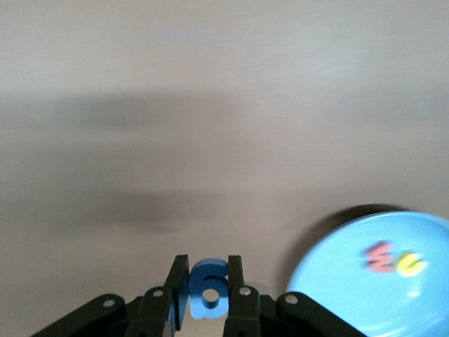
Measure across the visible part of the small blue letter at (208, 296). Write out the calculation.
Physical size ≈ 3.4 cm
Edges: (208, 258), (208, 318)
Apparent size = 318 - 258 = 60 px
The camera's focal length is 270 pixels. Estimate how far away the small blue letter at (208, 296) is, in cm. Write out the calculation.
Depth = focal length · physical size / apparent size = 270 · 3.4 / 60 = 15.3 cm
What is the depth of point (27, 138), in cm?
25.3
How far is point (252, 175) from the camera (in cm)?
26.5
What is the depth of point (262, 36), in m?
0.229
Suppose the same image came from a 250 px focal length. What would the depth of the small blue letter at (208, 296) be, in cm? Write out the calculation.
Depth = focal length · physical size / apparent size = 250 · 3.4 / 60 = 14.2 cm
